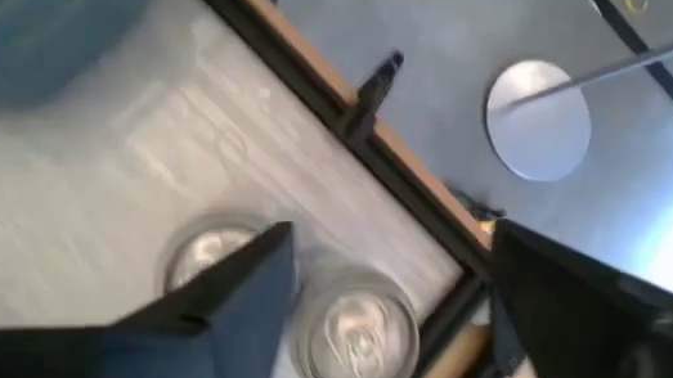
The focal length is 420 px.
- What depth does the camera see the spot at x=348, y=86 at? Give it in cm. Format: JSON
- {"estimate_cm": 31.2}
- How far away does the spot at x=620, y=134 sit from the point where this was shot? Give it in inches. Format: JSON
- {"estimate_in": 55.0}
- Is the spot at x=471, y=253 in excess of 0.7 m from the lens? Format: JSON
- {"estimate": false}
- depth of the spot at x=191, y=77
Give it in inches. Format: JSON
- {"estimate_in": 12.2}
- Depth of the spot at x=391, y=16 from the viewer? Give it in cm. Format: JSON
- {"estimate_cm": 129.7}
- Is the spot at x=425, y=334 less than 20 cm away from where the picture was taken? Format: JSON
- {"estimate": false}
